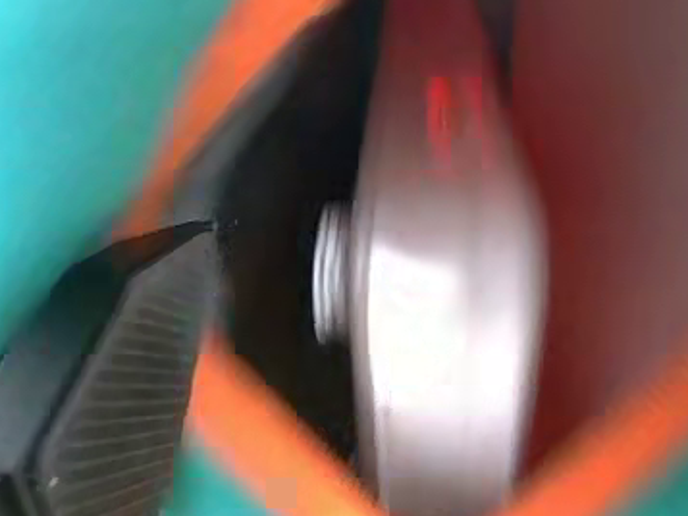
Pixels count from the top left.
the spot at (218,461) z-depth: 11 cm
camera-to-spot at (317,468) distance: 11 cm
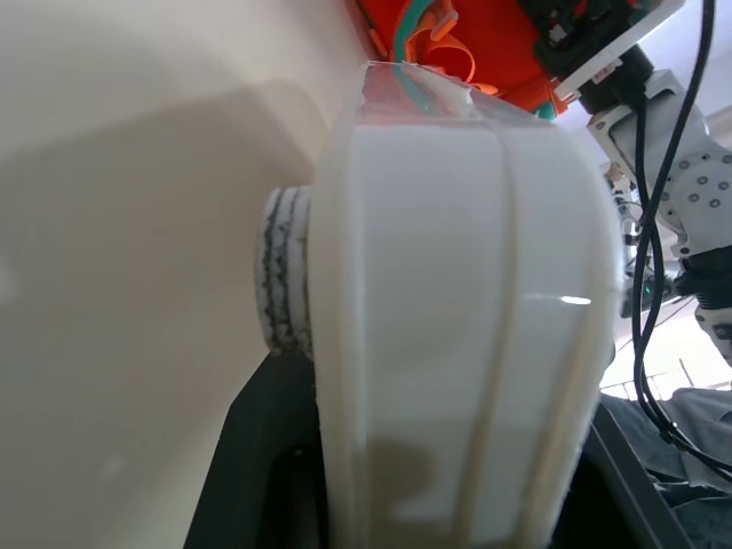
the spot at (649,203) z-depth: 31 cm
camera-to-spot at (429,374) distance: 5 cm
